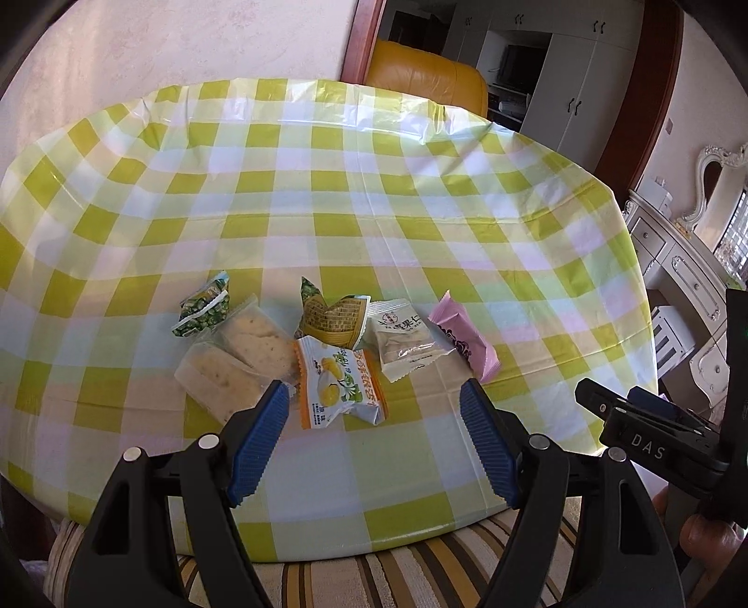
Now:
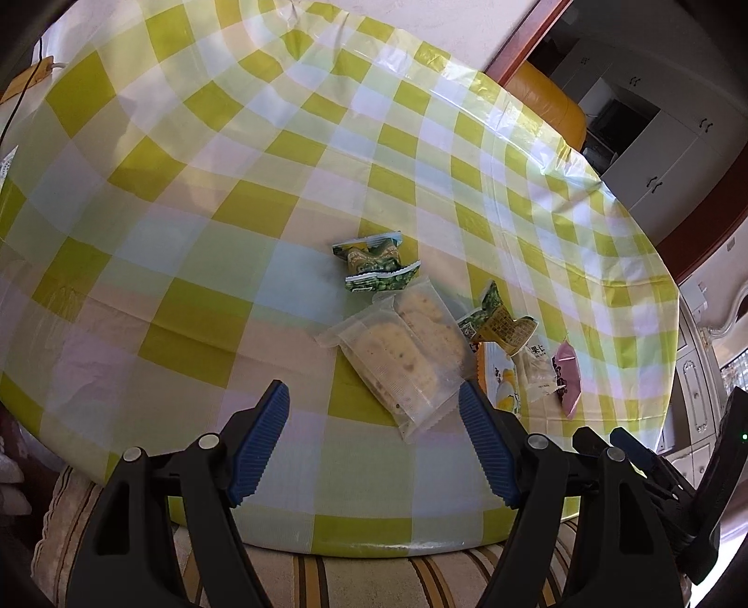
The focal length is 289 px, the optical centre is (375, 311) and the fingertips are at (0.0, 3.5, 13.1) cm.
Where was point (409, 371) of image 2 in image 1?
[226, 387]
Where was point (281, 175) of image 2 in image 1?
[150, 260]
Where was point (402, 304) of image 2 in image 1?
[226, 332]
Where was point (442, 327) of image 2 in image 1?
[268, 339]
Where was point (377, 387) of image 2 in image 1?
[207, 407]
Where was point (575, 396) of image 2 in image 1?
[483, 354]
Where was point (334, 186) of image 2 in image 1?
[191, 252]
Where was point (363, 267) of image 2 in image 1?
[183, 315]
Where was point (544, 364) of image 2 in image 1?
[422, 334]
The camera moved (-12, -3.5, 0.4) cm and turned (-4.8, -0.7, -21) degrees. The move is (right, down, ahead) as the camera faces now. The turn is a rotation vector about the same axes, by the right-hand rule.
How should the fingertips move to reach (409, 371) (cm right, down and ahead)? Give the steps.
Same point in image 1: (226, 387)
Lens distortion: too large to triangulate
Depth ≈ 15.9 cm
Right of the camera = (x - centre x) * depth / focal length = (409 - 375) * 15.9 / 289 = 1.9 cm
Down from the camera = (y - centre y) * depth / focal length = (371 - 311) * 15.9 / 289 = 3.3 cm
Offset = (right, down, depth) - fingertips = (1.9, 3.3, 15.9) - (0.0, 3.5, 13.1) = (1.9, -0.2, 2.8) cm
Between the fingers? no
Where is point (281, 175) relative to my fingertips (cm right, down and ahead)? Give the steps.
Same point in image 1: (150, 260)
Lens distortion: too large to triangulate
Depth ≈ 23.2 cm
Right of the camera ≈ -8.5 cm
Down from the camera ≈ -12.3 cm
Offset = (right, down, depth) - fingertips = (-8.5, -12.3, 23.2) - (0.0, 3.5, 13.1) = (-8.5, -15.8, 10.1) cm
Between the fingers? no
